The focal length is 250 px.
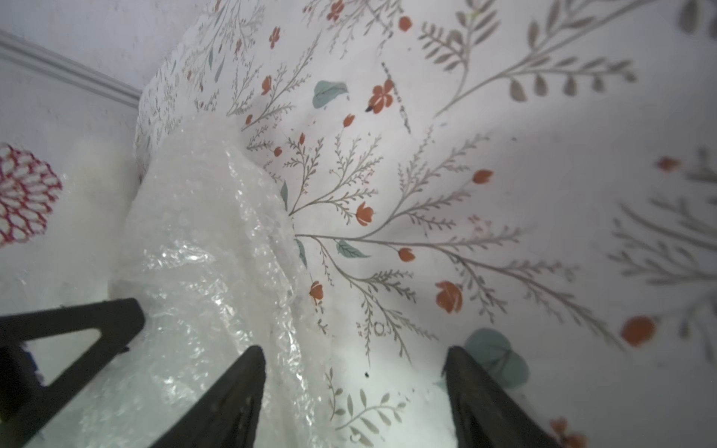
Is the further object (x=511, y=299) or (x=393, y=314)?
(x=393, y=314)

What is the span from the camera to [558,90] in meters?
0.089

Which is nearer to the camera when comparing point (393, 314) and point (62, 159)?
point (393, 314)

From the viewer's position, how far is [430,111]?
0.118 metres

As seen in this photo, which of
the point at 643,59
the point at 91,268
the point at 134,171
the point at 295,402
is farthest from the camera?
the point at 134,171

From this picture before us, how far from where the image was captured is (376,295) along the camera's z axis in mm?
124

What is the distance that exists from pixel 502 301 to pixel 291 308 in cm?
11.9

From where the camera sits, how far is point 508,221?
94 millimetres

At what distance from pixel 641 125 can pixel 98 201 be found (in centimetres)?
51.2

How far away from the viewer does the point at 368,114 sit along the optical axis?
14.2cm

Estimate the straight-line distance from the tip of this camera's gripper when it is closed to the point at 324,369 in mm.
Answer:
53

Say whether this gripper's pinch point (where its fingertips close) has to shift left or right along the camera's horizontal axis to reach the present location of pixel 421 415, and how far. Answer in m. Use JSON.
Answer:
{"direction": "right", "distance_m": 0.027}

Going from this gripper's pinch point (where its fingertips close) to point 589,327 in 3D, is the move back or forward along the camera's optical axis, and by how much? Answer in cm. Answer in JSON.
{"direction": "back", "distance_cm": 1.8}

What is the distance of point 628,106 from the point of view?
7.8 centimetres

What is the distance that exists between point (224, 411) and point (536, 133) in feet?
0.428

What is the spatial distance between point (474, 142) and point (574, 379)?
0.273 ft

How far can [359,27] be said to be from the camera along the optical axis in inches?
6.08

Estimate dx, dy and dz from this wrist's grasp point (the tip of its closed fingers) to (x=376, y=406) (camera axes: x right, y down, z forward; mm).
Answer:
(9, 30, 21)

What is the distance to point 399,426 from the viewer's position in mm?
109

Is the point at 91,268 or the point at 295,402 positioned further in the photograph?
the point at 91,268

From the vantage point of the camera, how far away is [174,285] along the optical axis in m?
0.130

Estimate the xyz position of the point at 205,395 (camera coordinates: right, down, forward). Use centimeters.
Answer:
(-4.2, 4.6, 6.9)

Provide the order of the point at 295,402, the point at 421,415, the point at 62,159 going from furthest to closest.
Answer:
the point at 62,159 → the point at 295,402 → the point at 421,415

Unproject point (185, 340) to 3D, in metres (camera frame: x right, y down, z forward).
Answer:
(-0.085, 0.056, 0.125)

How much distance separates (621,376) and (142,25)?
64.4 cm

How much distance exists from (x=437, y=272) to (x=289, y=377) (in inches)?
4.21

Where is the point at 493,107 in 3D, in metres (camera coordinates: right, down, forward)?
(0.056, -0.043, 0.102)
